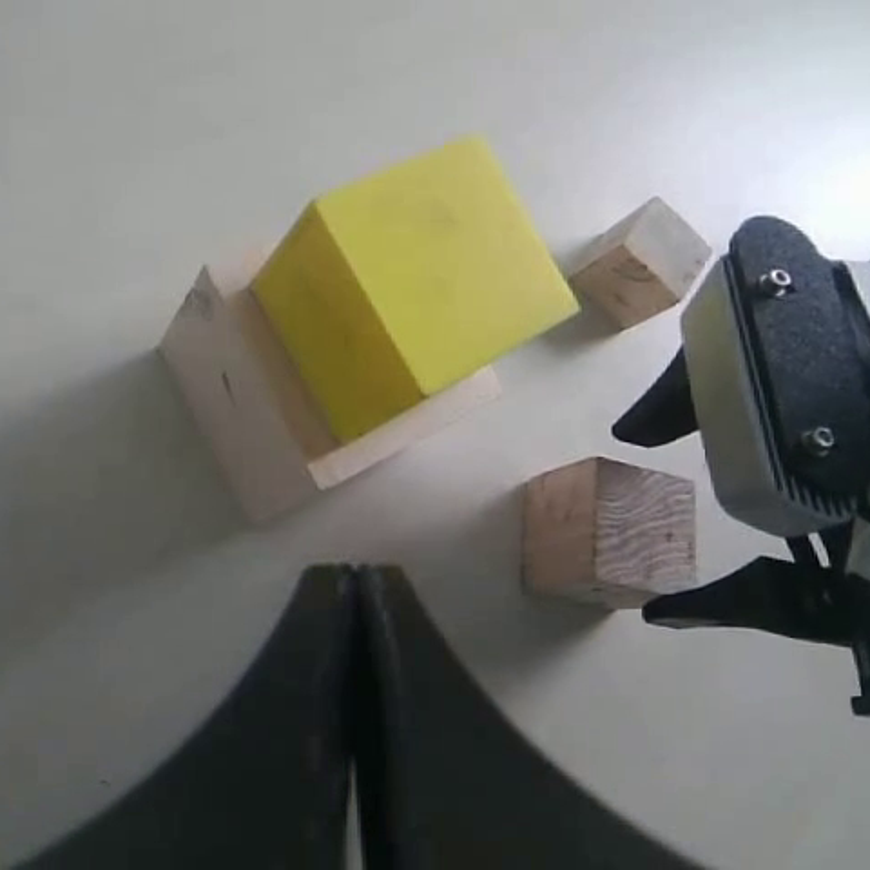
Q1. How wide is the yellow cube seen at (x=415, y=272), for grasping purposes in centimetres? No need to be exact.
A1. 8 cm

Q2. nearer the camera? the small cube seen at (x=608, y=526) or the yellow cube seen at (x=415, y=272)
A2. The yellow cube

